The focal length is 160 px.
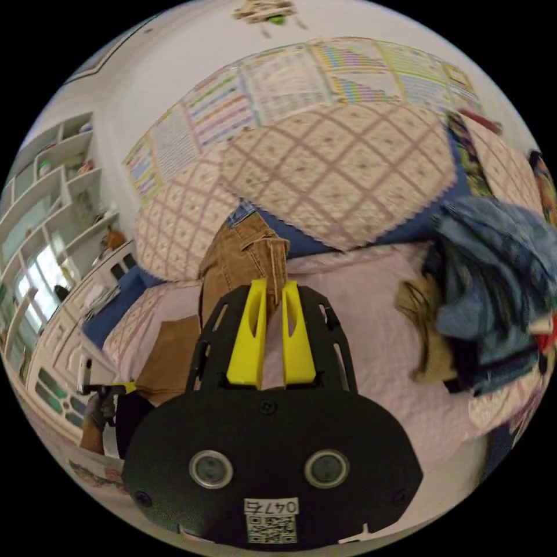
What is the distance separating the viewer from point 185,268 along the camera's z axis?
2.612 ft

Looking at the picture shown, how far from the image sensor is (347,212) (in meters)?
0.480

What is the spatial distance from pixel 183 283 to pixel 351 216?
0.897 m

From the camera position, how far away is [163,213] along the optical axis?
0.761 metres

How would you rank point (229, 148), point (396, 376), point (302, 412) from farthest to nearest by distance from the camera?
point (229, 148) > point (396, 376) > point (302, 412)

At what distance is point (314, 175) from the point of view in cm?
48.4

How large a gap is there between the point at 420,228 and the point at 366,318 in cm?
40.1

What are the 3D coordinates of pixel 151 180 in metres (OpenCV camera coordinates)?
(-1.107, -0.894, 1.012)

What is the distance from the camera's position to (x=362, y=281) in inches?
16.99

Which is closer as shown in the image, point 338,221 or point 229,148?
point 338,221

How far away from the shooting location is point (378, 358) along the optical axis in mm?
265

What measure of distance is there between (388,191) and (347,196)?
14.2 centimetres

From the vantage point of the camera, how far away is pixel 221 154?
0.607 meters

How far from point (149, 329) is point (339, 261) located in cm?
86.3

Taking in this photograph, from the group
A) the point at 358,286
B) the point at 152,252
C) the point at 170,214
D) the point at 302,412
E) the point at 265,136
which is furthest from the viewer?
the point at 152,252

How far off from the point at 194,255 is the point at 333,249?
0.642m

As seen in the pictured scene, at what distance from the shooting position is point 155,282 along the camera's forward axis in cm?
99.9

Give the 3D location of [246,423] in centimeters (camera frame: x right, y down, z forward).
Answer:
(-1.0, 4.5, 4.0)

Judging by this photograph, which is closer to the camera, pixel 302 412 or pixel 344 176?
pixel 302 412

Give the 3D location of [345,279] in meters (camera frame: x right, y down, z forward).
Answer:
(0.203, -0.008, 0.462)

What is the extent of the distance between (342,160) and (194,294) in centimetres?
80.4

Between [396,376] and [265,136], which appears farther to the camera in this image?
[265,136]

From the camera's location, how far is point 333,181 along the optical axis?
46.8 centimetres
